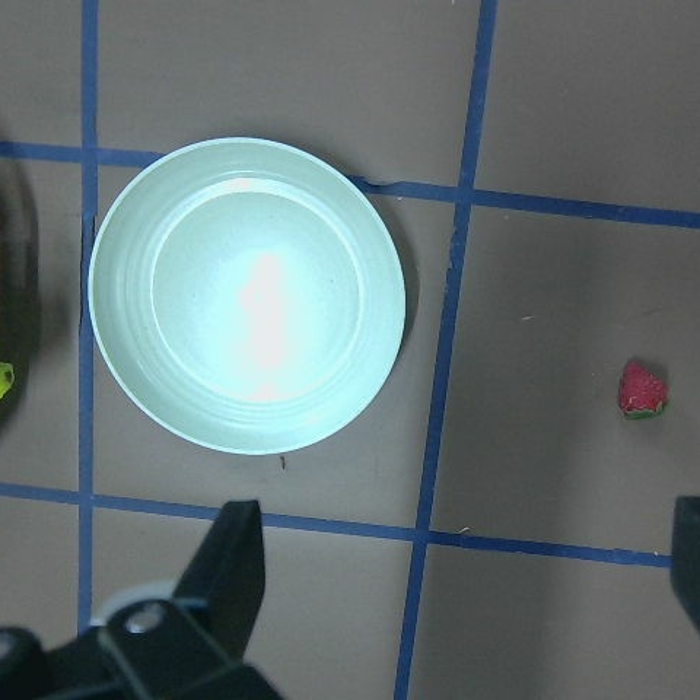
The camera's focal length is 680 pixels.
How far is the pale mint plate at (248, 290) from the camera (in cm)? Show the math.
Physical size ≈ 19.7 cm
Opposite edges: (89, 296), (404, 296)
Size in the image = 404 - 89 = 315 px
Depth = focal length * physical size / size in the image = 680 * 19.7 / 315 = 42.5 cm
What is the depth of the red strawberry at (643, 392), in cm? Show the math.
Physical size ≈ 3.3 cm
Opposite edges: (643, 366), (643, 417)
Size in the image = 417 - 366 = 51 px
Depth = focal length * physical size / size in the image = 680 * 3.3 / 51 = 44.0 cm
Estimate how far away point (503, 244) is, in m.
0.44
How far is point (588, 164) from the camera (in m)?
0.43
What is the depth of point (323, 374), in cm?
45.1
